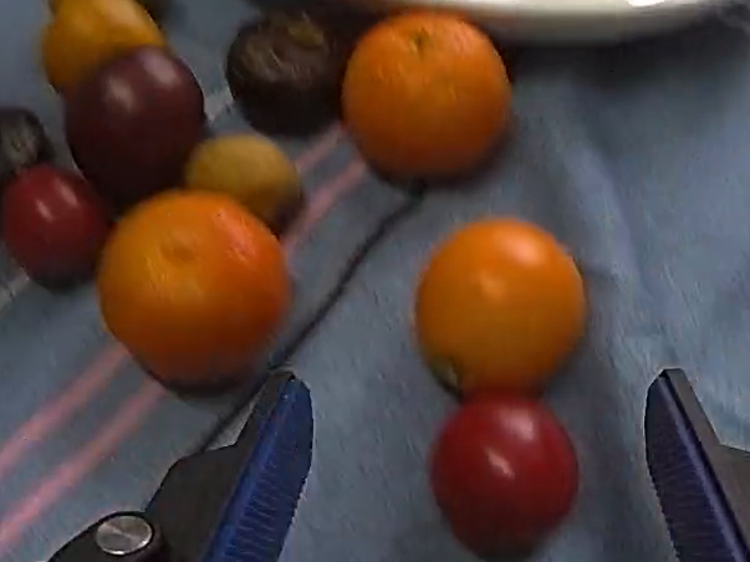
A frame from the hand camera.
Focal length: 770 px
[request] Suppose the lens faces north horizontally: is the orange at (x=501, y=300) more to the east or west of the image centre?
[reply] east
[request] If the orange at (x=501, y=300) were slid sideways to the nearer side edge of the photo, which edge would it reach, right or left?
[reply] right
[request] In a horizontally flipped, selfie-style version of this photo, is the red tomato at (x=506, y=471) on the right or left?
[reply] left
